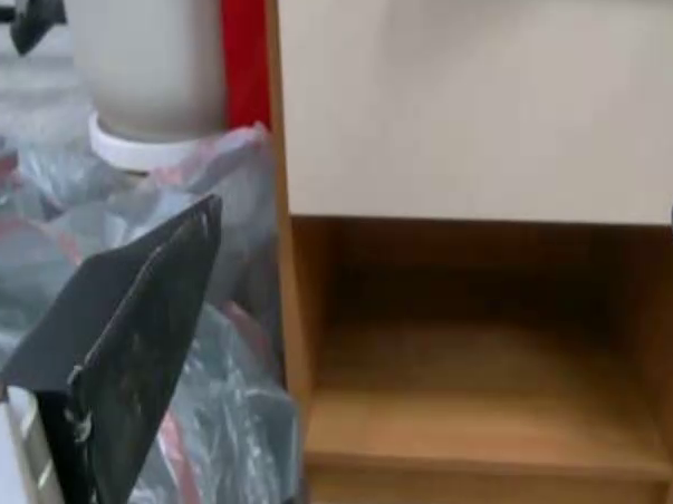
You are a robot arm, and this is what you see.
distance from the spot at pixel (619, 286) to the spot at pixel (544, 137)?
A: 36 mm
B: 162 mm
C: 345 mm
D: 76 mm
C
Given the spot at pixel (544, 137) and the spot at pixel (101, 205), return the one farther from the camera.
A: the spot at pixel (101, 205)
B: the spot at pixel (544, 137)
A
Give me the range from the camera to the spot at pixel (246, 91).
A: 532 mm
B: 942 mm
B
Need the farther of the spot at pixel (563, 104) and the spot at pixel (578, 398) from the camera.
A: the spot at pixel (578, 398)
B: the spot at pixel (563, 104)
A
